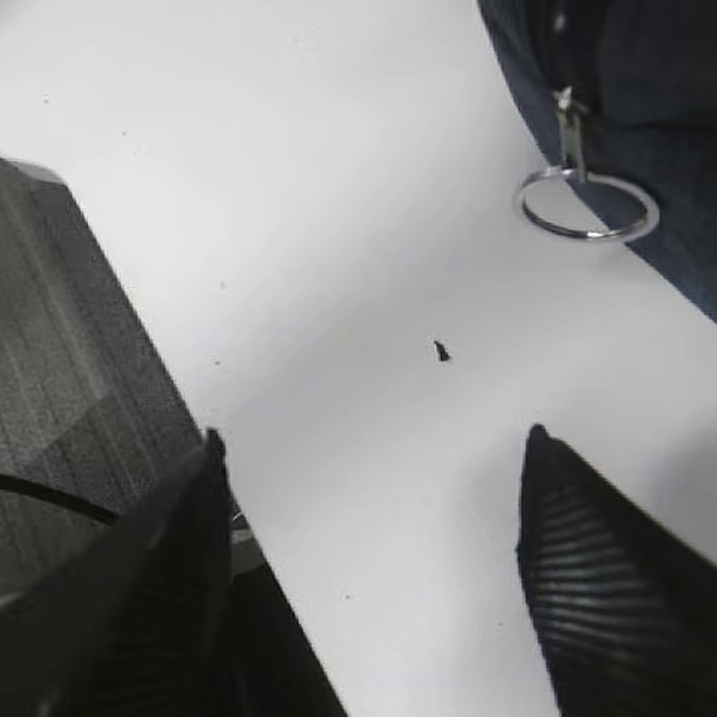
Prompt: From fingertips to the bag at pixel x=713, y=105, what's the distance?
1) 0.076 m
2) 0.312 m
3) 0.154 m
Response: 1

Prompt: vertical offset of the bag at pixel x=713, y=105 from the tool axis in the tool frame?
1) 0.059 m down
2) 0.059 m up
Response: 2

